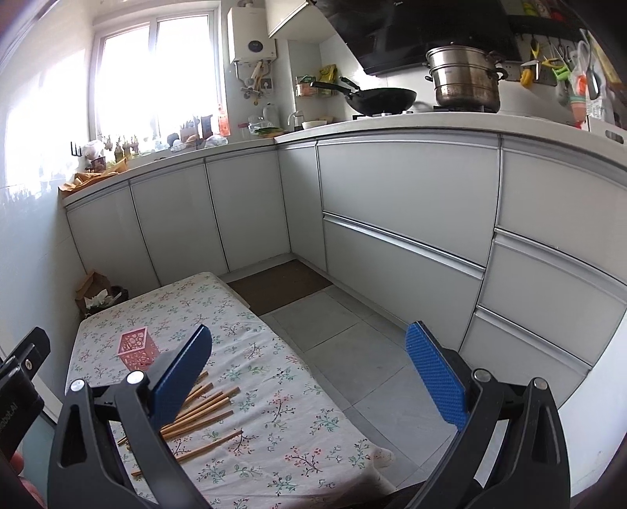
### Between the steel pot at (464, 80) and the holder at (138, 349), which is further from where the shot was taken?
the steel pot

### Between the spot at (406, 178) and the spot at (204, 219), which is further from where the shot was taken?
the spot at (204, 219)

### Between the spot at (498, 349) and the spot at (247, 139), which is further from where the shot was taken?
the spot at (247, 139)

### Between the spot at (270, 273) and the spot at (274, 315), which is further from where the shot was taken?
the spot at (270, 273)

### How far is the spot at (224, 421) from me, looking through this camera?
0.327m

